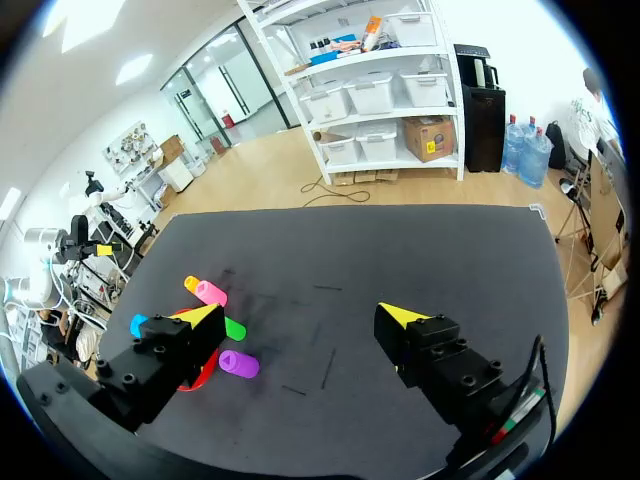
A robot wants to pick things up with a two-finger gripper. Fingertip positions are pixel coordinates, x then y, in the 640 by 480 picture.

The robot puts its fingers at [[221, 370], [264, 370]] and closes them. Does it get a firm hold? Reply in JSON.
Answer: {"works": true}

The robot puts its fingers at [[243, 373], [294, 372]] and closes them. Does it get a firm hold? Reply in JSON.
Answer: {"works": false, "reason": "finger_hits_object"}

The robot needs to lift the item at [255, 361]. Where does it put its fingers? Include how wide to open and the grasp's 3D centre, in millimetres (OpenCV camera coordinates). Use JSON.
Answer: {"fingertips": [[238, 381], [246, 347]], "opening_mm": 56, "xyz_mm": [-92, 188, 249]}

